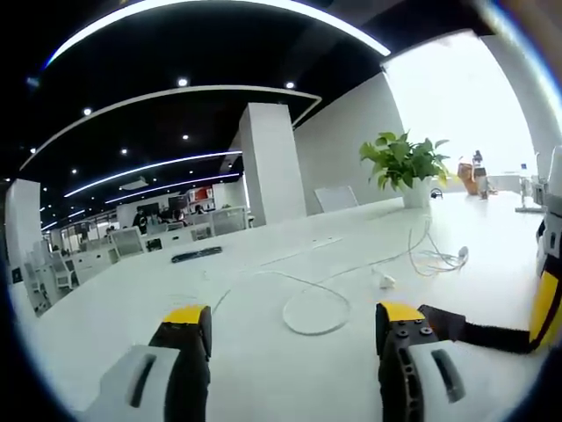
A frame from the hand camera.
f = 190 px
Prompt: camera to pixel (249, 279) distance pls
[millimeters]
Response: The camera is 265 millimeters from pixel (249, 279).

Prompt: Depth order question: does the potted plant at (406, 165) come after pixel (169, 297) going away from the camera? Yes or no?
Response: yes

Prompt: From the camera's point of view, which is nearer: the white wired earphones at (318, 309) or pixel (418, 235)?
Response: That's the white wired earphones at (318, 309).

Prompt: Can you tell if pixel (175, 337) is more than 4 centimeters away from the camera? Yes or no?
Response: yes

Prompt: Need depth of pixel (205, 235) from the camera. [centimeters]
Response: I'd say 210.8 centimeters.

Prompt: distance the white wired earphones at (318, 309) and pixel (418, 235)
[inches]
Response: Estimated: 11.0 inches.

